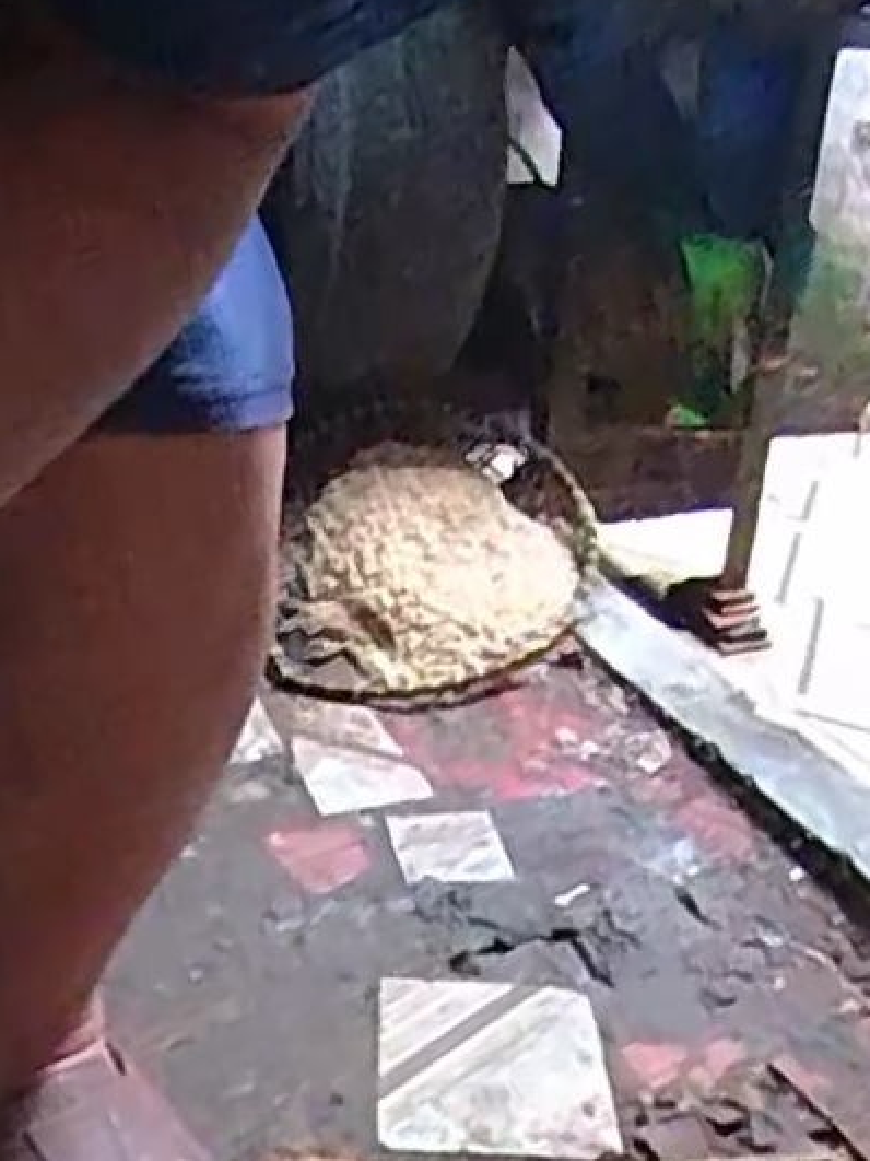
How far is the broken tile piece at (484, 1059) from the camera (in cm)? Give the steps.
Edges: (377, 1080), (611, 1080)
Physical size ≈ 13.1 cm
Size in pixels = 611 − 377 = 234 px
Focal length ≈ 1430 px
Distance = focal length × physical size ÷ size in pixels = 1430 × 13.1 ÷ 234 = 80.1 cm
